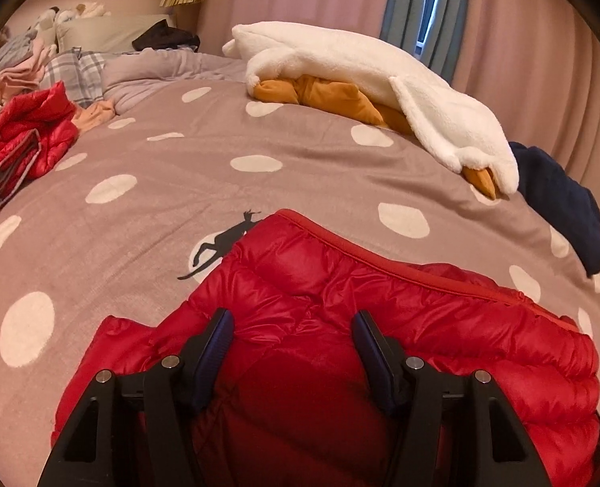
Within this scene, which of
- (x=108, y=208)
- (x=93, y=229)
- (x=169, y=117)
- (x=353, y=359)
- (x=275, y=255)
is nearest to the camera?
(x=353, y=359)

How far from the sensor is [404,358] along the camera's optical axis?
3.16 inches

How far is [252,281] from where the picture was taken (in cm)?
12.4

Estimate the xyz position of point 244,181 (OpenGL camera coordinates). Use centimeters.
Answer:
(-6.2, 7.0, -26.4)

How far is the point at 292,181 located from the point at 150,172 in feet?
0.58

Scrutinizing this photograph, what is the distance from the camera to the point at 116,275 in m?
0.14

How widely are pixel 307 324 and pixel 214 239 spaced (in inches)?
4.21

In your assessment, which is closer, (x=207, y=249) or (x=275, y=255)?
(x=275, y=255)

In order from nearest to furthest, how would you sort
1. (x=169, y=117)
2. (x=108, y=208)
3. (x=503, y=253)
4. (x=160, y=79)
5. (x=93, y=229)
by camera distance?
(x=93, y=229), (x=108, y=208), (x=503, y=253), (x=169, y=117), (x=160, y=79)

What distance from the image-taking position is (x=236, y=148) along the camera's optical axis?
32.9 cm

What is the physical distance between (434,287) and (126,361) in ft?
0.56

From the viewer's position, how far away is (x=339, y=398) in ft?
0.28

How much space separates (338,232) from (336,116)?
25.2 centimetres

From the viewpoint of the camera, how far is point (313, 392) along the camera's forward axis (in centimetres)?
8.8

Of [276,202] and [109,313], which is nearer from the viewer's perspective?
[109,313]

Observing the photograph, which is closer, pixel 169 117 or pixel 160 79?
pixel 169 117

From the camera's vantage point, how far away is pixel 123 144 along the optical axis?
31.7cm

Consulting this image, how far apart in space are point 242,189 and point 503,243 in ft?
1.17

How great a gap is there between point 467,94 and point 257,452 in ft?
4.09

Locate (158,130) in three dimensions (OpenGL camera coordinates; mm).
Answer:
(-261, 214, -371)

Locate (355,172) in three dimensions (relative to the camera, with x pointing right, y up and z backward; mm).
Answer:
(75, 96, -317)

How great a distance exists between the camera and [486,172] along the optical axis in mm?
280

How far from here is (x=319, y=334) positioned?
0.11 meters
